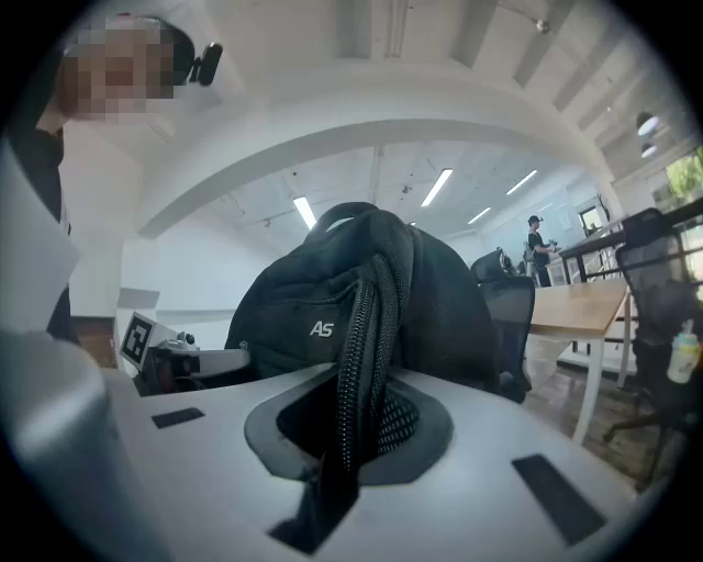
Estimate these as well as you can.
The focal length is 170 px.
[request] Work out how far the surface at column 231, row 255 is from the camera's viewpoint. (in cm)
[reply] 280.7
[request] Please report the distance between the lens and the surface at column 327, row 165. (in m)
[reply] 2.498
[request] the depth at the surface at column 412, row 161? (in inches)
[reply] 113.5
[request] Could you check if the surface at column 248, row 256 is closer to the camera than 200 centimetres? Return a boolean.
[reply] False
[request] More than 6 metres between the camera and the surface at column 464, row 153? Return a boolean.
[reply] False
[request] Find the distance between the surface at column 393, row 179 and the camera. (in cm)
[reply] 333.5
